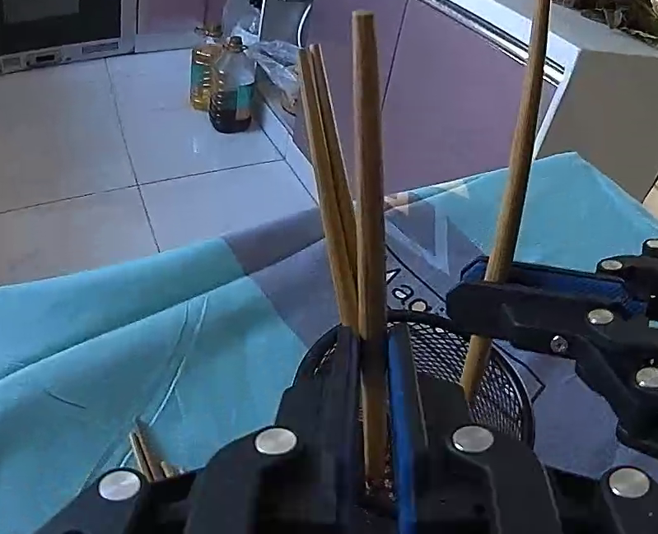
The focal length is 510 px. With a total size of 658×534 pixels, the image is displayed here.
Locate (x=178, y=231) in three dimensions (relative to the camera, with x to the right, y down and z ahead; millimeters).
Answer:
(-416, -92, 1358)

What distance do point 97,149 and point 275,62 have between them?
663 millimetres

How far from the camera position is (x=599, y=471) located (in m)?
0.251

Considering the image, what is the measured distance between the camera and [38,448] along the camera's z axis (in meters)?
0.212

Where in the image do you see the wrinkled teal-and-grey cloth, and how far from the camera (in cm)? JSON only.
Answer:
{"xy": [34, 355], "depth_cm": 24.2}

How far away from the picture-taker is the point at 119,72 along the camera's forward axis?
1.934 metres

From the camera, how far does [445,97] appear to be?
898mm

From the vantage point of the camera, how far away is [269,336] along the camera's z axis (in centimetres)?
29.1

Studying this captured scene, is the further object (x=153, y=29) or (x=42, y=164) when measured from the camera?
(x=153, y=29)

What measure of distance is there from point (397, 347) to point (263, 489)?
0.050 metres

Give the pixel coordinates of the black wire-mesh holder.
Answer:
(488,382)

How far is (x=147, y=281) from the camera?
0.962ft

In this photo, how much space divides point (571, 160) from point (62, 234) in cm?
126.3

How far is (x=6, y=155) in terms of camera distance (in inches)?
56.70

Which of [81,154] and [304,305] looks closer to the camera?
[304,305]

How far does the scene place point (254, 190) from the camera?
1.538m

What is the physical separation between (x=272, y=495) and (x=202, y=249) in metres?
0.260

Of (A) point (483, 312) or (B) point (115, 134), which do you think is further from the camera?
(B) point (115, 134)

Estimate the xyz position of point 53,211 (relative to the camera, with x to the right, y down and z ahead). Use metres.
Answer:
(-0.806, -0.143, 1.317)
